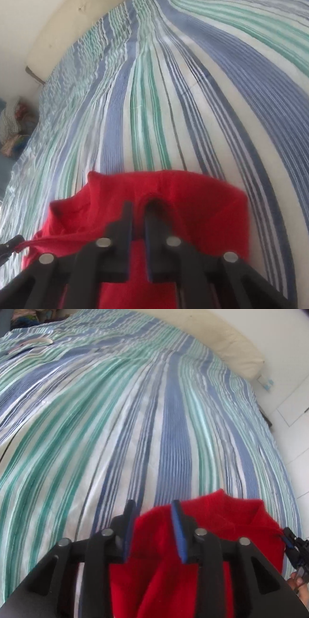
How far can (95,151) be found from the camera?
296 millimetres

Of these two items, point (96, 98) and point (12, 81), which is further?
point (12, 81)

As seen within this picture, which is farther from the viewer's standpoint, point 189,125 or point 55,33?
point 55,33

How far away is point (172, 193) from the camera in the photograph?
0.432ft

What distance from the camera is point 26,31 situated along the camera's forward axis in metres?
1.083

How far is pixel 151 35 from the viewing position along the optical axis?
19.12 inches

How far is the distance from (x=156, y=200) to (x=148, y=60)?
31.5 centimetres

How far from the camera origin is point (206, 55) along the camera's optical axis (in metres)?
0.219

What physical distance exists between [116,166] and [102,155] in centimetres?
5.4

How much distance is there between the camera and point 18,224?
466mm

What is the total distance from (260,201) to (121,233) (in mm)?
88

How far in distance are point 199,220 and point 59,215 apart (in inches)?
9.35

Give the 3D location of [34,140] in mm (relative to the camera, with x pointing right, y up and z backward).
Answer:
(-772, 94, -1007)

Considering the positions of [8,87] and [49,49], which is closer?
[49,49]

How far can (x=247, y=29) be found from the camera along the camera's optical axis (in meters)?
0.185

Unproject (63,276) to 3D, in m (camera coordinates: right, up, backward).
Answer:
(-0.036, -0.050, -0.056)

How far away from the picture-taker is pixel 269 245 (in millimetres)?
87

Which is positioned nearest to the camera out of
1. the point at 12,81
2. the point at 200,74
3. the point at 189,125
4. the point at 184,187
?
the point at 184,187

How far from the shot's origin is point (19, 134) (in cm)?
167.1

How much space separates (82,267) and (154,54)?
39.1 cm

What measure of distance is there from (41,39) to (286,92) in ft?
5.577

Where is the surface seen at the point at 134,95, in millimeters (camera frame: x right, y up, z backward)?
(-32, 96, -287)

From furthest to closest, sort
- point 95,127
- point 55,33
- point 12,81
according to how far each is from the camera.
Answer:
point 12,81, point 55,33, point 95,127
